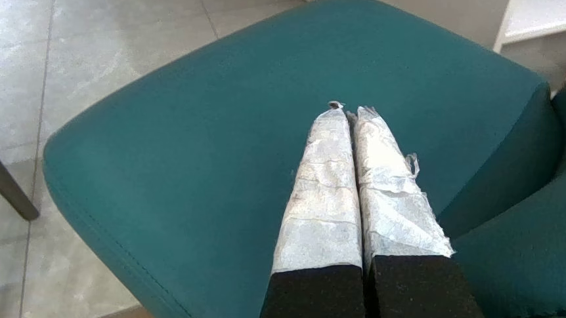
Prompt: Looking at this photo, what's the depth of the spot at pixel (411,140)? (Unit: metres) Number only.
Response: 0.334

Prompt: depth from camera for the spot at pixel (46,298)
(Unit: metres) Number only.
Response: 0.905

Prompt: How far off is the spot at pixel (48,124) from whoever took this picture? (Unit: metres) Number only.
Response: 1.280

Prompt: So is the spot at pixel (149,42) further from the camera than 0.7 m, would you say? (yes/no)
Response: yes

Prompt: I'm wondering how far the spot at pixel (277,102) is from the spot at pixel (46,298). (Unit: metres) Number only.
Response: 0.800

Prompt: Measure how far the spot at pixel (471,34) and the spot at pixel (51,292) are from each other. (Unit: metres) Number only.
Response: 0.998

